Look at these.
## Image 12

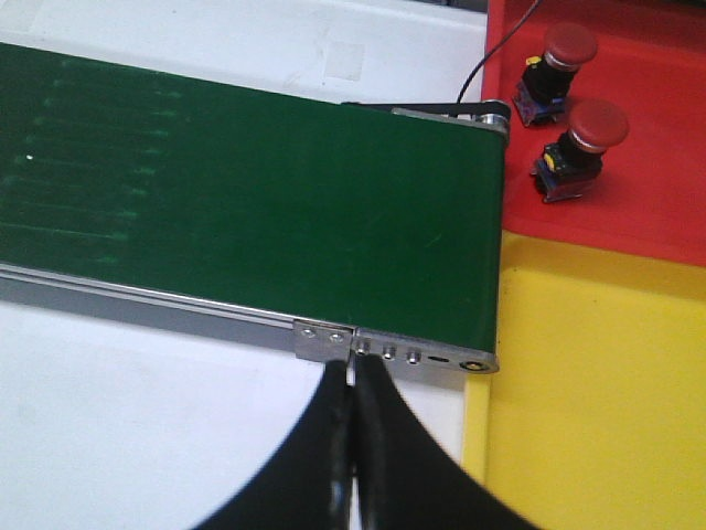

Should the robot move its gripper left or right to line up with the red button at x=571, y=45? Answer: right
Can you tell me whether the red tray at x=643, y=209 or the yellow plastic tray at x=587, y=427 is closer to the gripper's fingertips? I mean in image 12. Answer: yellow plastic tray
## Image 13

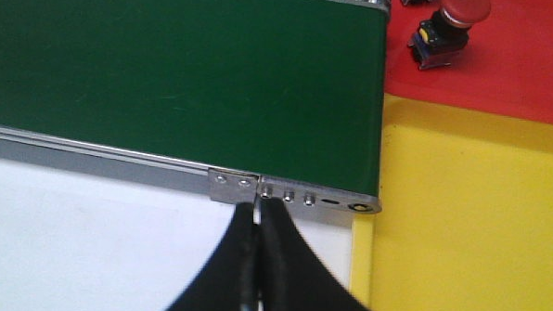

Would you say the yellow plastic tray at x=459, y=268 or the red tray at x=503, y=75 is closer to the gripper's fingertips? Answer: yellow plastic tray
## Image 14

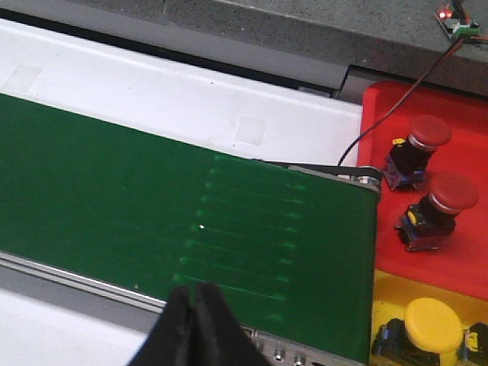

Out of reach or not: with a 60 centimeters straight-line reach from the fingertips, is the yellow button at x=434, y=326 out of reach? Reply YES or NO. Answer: NO
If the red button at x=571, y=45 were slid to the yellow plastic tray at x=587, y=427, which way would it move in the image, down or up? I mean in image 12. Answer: down
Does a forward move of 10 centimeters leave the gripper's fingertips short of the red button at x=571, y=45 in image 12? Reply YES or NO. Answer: YES
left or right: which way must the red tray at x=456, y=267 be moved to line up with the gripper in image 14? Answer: left
